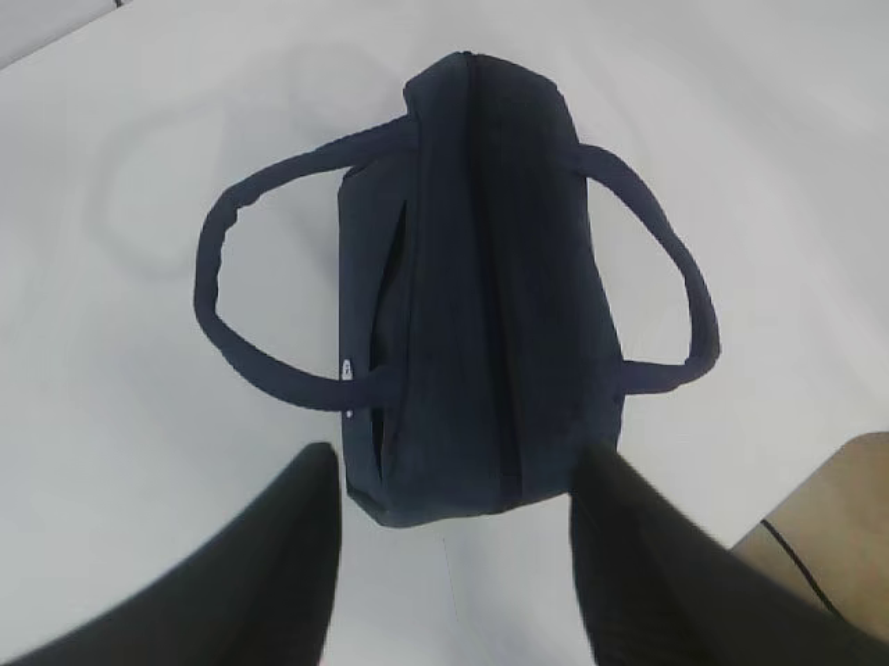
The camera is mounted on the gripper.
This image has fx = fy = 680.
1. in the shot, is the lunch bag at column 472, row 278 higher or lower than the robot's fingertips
higher
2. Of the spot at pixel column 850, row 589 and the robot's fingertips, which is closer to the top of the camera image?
the robot's fingertips
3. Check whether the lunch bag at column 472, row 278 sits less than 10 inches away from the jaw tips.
yes
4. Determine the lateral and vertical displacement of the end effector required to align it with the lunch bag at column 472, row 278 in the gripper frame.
right: 0.4 inches; down: 1.2 inches
